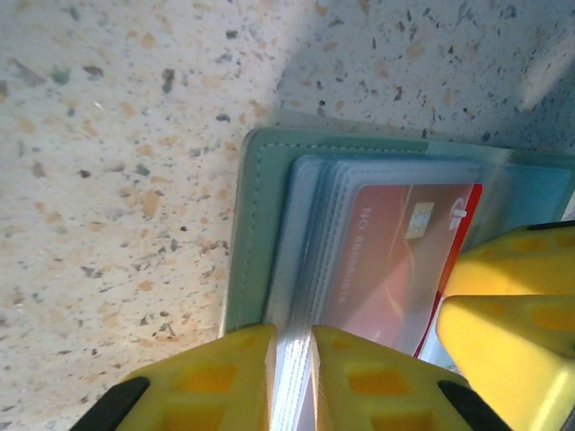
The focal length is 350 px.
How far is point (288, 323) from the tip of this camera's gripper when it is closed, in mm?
7

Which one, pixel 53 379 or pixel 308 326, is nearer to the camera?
pixel 53 379

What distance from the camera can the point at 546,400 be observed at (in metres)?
0.080

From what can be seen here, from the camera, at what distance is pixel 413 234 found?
108mm

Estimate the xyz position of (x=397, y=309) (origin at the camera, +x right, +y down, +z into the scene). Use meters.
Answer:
(0.038, 0.032, 0.119)

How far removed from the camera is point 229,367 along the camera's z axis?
7.1 cm

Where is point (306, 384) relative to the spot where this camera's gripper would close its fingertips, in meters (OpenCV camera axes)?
(0.005, 0.019, 0.016)

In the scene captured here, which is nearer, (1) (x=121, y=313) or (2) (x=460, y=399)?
(2) (x=460, y=399)

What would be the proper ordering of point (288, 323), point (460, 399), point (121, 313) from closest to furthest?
point (460, 399)
point (121, 313)
point (288, 323)

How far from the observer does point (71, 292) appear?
0.071m

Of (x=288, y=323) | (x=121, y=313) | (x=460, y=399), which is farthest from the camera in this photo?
(x=288, y=323)

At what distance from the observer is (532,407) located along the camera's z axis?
3.28 inches

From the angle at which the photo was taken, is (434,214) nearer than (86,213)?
No

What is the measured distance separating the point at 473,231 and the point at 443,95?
56mm

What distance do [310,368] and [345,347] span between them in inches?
1.40

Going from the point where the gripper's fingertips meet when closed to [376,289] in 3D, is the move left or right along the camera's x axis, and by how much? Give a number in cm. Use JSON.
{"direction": "right", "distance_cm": 2.7}

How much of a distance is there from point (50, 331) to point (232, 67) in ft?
0.217

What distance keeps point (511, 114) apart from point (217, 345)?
0.121 meters

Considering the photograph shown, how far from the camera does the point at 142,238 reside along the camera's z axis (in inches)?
2.92

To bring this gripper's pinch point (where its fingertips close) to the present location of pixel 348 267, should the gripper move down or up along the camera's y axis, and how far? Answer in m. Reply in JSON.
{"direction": "up", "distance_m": 0.020}

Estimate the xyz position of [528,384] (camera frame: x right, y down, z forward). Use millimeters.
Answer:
(58, 41, 83)

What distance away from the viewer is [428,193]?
10.4 cm

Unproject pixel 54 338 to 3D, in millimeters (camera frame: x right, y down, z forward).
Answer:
(-49, 26, 73)

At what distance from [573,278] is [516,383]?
0.043 metres

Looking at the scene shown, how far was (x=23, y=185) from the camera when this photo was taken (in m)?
0.060

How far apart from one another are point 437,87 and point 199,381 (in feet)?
0.317

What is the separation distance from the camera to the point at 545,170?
14.1cm
